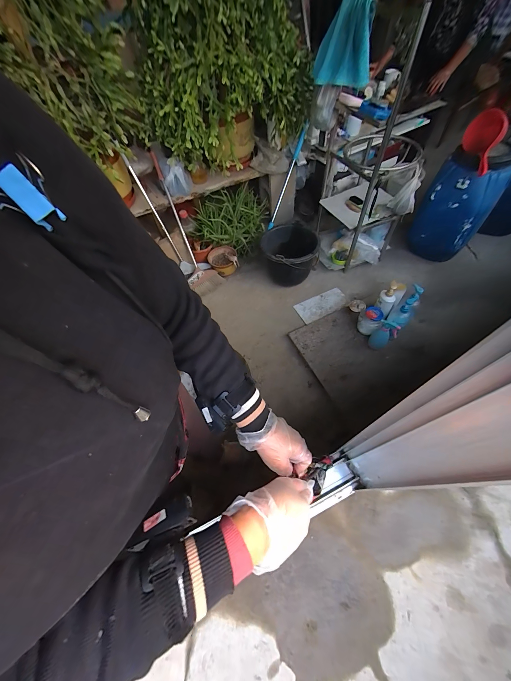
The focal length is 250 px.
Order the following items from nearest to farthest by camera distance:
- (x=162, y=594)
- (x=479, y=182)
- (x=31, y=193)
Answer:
(x=31, y=193)
(x=162, y=594)
(x=479, y=182)

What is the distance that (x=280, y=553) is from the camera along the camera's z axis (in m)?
0.287

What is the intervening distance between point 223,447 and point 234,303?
0.824 m

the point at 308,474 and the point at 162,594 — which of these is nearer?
the point at 162,594

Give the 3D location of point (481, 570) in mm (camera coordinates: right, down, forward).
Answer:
(792, 806, 883)

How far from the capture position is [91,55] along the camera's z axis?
0.926 metres

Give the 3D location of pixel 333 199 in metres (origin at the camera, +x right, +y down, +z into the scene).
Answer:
(0.450, -0.818, 1.461)

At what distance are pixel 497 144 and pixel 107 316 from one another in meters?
1.629

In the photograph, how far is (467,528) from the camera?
94.2 cm

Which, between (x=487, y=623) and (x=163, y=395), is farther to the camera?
(x=487, y=623)

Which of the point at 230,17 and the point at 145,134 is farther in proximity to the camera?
the point at 145,134

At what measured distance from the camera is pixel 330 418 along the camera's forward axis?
3.626 ft

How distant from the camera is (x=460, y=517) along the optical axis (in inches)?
37.78

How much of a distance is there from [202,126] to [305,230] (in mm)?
676

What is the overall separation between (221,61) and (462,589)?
2134 millimetres

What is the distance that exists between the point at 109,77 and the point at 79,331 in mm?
1381

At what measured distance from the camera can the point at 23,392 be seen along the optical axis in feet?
0.454

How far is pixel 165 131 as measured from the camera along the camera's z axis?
1.221 meters

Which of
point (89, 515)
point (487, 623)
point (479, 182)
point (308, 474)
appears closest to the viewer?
point (89, 515)

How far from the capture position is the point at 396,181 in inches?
57.01

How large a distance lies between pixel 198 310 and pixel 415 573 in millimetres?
1215

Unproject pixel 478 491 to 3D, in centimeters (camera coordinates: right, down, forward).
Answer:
(88.4, 59.7, 100.1)

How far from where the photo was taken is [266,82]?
41.55 inches
